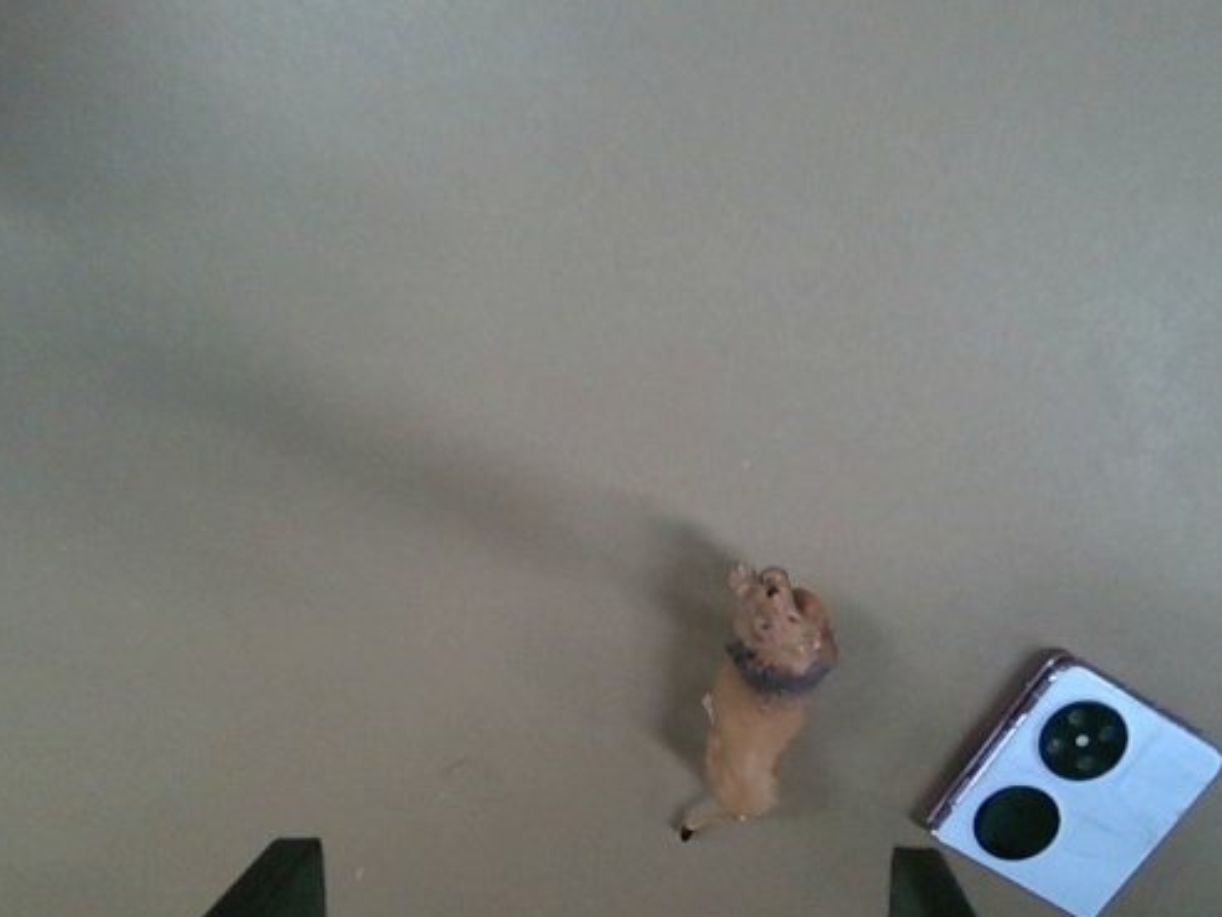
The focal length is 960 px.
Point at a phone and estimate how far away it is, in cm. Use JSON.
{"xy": [1084, 776], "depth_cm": 35.0}
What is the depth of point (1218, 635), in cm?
34.8
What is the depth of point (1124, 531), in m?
0.340
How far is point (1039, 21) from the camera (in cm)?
29.9
